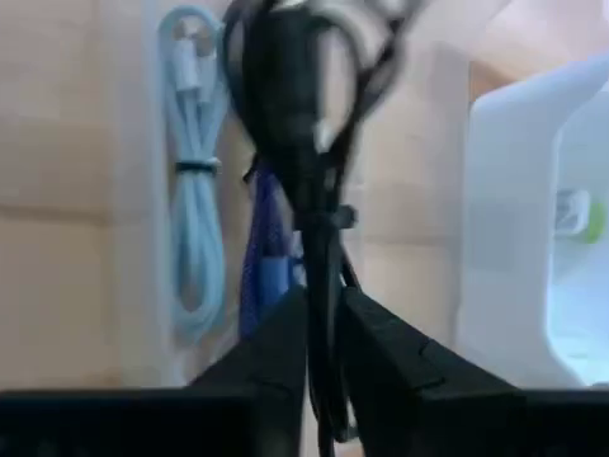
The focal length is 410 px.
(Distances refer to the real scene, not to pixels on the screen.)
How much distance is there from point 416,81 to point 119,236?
0.621ft

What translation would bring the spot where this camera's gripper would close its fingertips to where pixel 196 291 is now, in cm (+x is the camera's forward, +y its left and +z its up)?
(5.2, 4.8, -0.5)

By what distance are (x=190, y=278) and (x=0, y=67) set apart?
0.094 metres

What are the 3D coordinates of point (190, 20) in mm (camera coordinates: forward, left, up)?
(158, 44, 81)

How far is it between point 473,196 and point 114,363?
219 mm

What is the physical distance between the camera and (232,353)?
0.221ft

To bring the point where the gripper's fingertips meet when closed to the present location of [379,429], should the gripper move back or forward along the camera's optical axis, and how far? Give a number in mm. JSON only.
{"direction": "back", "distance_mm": 36}

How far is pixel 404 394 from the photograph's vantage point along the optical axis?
6.2cm

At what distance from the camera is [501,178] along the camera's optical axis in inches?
9.50

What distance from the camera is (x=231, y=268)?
0.574ft

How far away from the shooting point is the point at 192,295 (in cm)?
16.2

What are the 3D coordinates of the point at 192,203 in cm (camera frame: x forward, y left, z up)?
(15.5, 4.3, 0.9)

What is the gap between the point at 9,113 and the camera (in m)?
0.126

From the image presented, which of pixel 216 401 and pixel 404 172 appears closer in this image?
pixel 216 401

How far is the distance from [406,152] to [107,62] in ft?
0.542

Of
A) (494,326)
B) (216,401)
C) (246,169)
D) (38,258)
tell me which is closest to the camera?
(216,401)

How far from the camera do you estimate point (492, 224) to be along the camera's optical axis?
24.6 cm

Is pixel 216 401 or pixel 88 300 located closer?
pixel 216 401

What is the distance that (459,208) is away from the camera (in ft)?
0.902

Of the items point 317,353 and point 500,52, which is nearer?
point 317,353

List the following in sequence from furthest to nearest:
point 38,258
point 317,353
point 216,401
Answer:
1. point 38,258
2. point 317,353
3. point 216,401

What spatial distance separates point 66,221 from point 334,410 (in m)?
0.110

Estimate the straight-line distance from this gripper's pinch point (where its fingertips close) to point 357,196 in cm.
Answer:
12.0

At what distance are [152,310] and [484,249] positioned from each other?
0.192m

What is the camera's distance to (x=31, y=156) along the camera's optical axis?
0.131 meters

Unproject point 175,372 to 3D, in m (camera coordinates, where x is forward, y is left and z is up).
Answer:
(0.166, 0.053, -0.059)

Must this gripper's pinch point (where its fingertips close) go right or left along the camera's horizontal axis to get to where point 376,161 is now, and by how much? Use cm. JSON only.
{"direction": "right", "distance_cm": 3.4}
